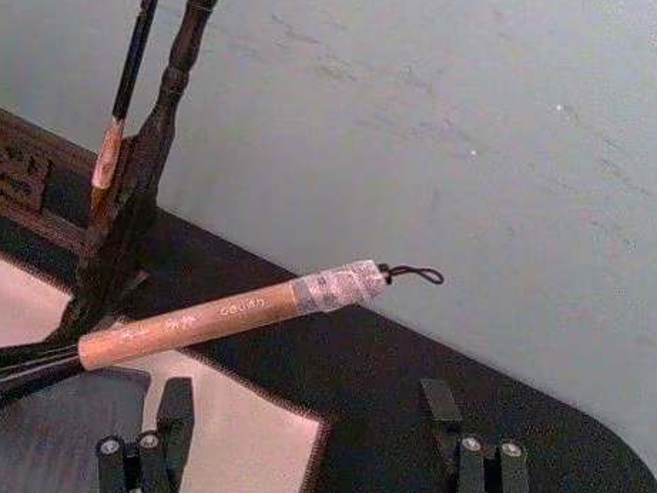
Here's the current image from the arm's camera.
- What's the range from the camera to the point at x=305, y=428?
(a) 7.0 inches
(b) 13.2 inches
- (b)
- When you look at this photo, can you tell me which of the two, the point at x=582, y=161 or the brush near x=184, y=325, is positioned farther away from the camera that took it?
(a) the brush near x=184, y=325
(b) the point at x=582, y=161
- (b)
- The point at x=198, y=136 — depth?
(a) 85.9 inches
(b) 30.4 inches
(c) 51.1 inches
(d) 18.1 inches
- (d)
